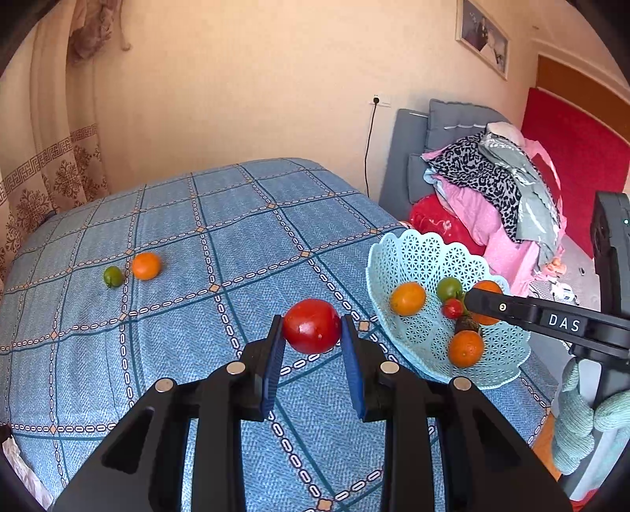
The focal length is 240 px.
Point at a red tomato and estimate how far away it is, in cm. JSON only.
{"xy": [312, 325], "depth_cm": 10.7}
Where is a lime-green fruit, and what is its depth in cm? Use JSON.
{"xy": [113, 276], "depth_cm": 23.7}
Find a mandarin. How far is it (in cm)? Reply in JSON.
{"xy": [146, 266], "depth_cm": 25.5}
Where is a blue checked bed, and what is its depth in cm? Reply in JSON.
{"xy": [236, 220], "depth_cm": 37.6}
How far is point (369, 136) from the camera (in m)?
1.353
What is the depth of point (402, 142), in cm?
137.3
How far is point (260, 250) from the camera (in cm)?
32.7
